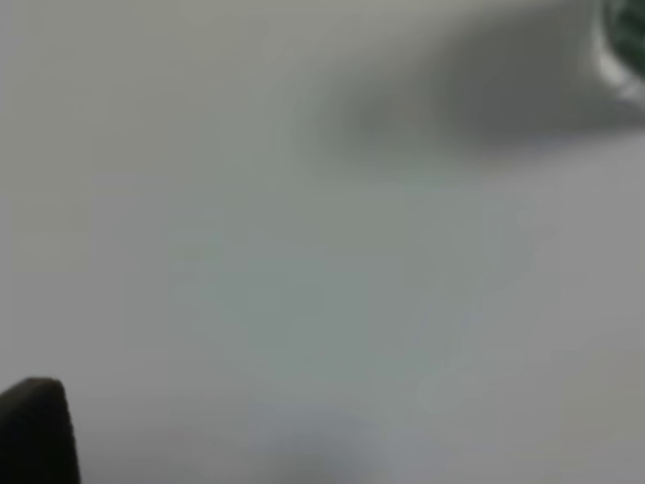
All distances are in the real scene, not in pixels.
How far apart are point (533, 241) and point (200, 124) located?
0.141m

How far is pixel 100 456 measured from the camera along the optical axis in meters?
0.284

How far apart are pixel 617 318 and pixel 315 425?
10.5cm

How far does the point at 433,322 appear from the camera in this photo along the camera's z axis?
25.3 centimetres

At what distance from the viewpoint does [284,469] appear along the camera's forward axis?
25.8 centimetres

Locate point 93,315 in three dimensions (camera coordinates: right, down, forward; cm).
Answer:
(-9.2, 2.9, 30.1)

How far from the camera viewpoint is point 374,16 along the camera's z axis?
289 mm

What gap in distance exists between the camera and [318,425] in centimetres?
25.8

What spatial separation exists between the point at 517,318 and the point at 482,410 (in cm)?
3.2

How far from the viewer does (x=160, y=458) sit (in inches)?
10.85

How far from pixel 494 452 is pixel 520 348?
3.4 centimetres

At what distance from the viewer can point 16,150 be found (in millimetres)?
336

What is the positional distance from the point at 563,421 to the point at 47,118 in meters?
0.248

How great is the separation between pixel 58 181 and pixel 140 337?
0.083m

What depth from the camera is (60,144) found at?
0.328 meters

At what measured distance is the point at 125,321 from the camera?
0.295 m

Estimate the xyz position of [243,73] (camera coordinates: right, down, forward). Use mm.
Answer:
(-32, -68, 304)

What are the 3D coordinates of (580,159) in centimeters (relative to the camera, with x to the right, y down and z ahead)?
(8.5, -2.7, 24.9)
